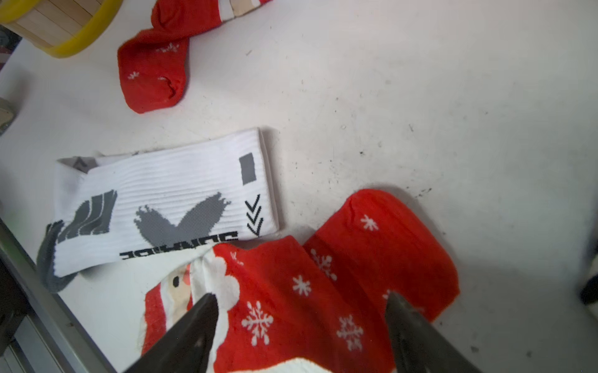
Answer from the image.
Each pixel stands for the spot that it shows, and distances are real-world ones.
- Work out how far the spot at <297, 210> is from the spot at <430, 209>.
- 9 centimeters
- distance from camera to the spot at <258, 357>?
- 11 centimeters
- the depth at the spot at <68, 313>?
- 20 centimeters
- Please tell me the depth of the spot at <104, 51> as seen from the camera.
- 28 centimeters
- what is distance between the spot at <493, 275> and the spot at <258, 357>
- 14 centimeters
